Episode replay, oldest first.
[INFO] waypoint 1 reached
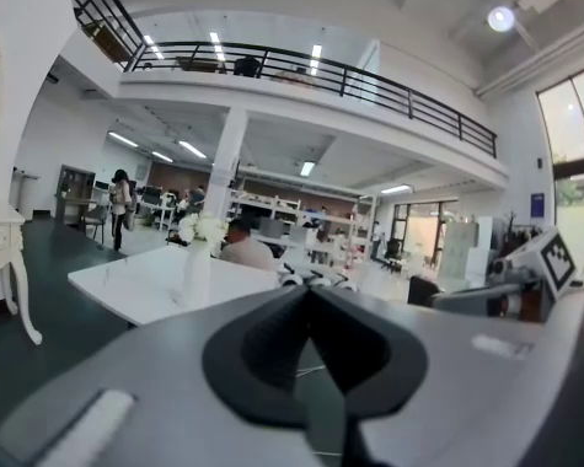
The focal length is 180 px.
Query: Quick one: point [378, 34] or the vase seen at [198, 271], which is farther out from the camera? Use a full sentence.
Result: Comparing the vase seen at [198, 271] with point [378, 34], the object at greater depth is point [378, 34].
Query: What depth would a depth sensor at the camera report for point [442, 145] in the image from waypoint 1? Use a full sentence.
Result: Point [442, 145] in the image from waypoint 1 appears at a camera distance of 2.25 meters.
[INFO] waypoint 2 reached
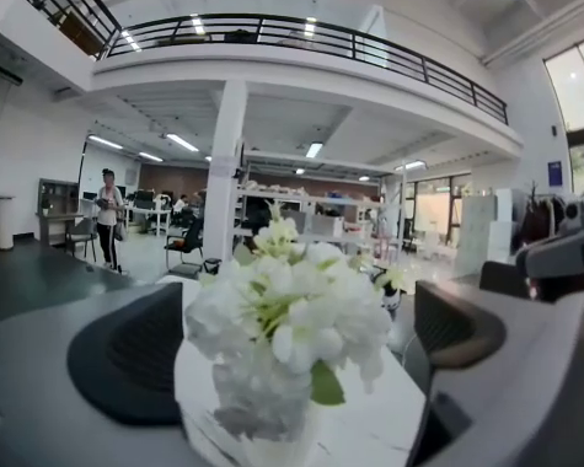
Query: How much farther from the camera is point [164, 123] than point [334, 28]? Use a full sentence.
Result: With point [334, 28] set to zero depth, point [164, 123] sits at 1.54 meters.
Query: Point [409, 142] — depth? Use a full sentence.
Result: Seen from the camera, point [409, 142] lies at a depth of 3.30 meters.
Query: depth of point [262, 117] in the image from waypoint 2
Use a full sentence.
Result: From the lens, point [262, 117] in the image from waypoint 2 is about 2.93 meters away.
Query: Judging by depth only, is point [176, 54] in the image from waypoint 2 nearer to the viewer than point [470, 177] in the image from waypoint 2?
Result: Yes.
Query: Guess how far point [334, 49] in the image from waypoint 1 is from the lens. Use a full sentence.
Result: Measured from the camera, point [334, 49] in the image from waypoint 1 is 3.76 meters away.
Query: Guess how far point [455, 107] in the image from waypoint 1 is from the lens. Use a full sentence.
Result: Point [455, 107] in the image from waypoint 1 has a depth from the camera of 2.54 meters.
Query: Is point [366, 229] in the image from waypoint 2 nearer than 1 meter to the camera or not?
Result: No.
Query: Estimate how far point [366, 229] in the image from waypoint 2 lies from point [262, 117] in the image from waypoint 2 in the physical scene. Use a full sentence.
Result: The Euclidean distance from point [262, 117] in the image from waypoint 2 to point [366, 229] in the image from waypoint 2 measures 2.64 meters.
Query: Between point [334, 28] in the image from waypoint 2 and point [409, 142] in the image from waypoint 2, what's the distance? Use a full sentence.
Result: The actual distance between point [334, 28] in the image from waypoint 2 and point [409, 142] in the image from waypoint 2 is close to 2.81 meters.
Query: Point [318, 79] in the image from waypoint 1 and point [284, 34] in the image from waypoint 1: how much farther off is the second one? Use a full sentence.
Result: Measured from the camera, point [284, 34] in the image from waypoint 1 sits behind point [318, 79] in the image from waypoint 1 by 1.08 meters.
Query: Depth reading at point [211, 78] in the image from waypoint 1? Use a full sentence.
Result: Point [211, 78] in the image from waypoint 1 sits 1.92 meters from the camera.
